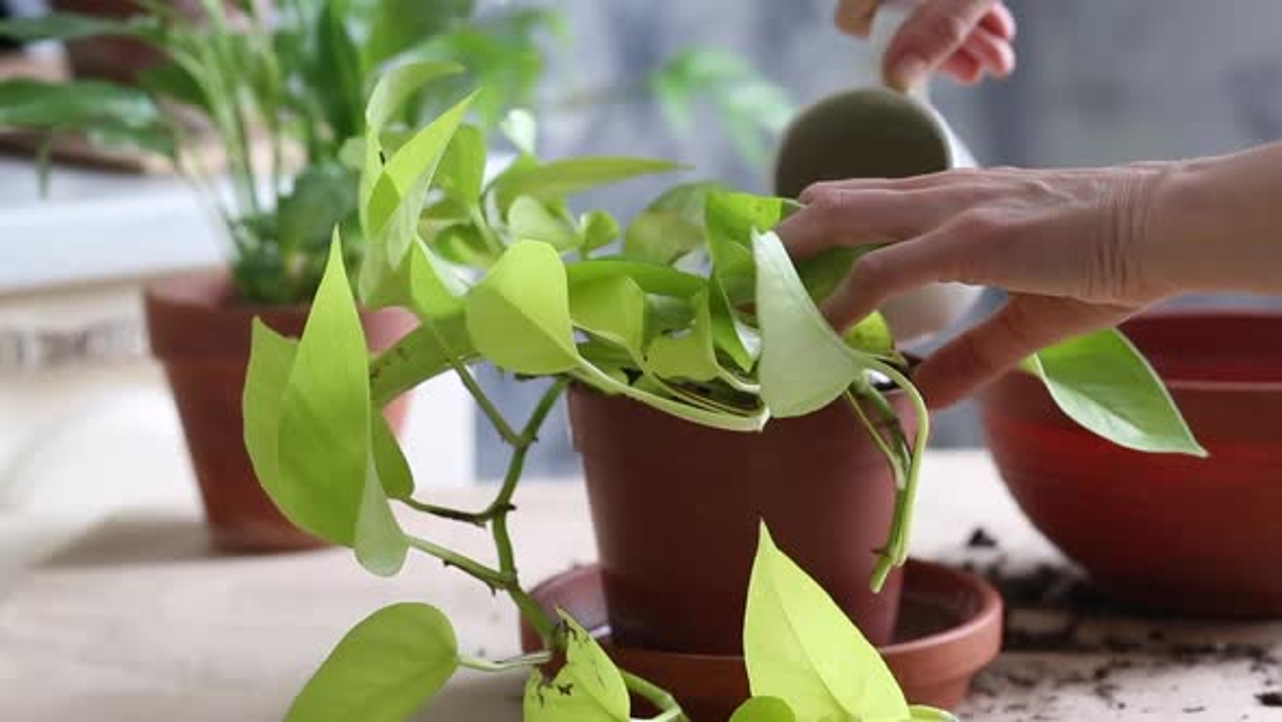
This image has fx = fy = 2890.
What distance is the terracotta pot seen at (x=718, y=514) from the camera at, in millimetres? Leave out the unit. 1115
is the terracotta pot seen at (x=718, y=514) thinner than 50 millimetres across no
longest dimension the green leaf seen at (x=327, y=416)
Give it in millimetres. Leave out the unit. 104
